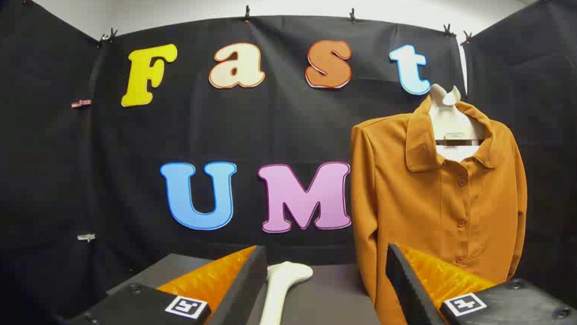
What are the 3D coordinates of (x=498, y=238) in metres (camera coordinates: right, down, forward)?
(0.454, 0.213, 0.376)

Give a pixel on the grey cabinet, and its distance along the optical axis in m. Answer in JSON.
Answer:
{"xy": [330, 315], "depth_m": 0.371}

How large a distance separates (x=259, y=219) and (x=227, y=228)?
14.2 cm

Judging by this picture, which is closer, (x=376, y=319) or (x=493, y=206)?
(x=376, y=319)

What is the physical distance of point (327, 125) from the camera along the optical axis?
100.9cm

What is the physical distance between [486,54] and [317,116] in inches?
40.89

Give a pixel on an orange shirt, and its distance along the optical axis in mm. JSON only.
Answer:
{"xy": [438, 217], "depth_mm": 404}

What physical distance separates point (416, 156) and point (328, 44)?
863 millimetres

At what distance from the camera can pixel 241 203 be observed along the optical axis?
97.5 centimetres

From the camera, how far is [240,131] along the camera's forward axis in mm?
976

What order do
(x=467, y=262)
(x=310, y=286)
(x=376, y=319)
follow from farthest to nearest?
(x=310, y=286)
(x=467, y=262)
(x=376, y=319)

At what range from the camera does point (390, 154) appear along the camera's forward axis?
434 mm

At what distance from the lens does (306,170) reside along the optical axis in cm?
99.3

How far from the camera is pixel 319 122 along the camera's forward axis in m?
1.007

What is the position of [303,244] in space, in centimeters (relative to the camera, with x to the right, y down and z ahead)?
(5.5, 39.8, 98.9)

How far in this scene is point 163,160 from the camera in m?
0.937

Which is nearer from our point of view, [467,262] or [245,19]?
[467,262]

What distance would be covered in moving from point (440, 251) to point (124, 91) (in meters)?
1.312

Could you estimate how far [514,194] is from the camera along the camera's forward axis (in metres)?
0.380
